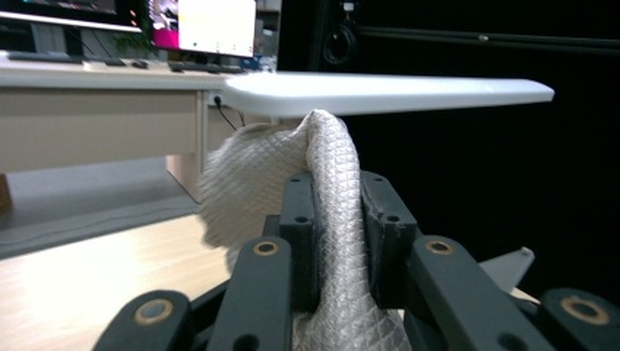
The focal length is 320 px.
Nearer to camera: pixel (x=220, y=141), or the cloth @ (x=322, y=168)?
the cloth @ (x=322, y=168)
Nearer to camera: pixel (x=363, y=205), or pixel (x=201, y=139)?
pixel (x=363, y=205)
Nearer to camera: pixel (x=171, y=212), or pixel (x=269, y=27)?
pixel (x=171, y=212)
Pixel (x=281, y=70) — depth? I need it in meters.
1.57 m
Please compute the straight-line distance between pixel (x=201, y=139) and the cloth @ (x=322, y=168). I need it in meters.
1.76 m
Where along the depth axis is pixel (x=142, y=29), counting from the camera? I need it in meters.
1.74 m
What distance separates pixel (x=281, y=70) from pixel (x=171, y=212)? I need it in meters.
0.98 m
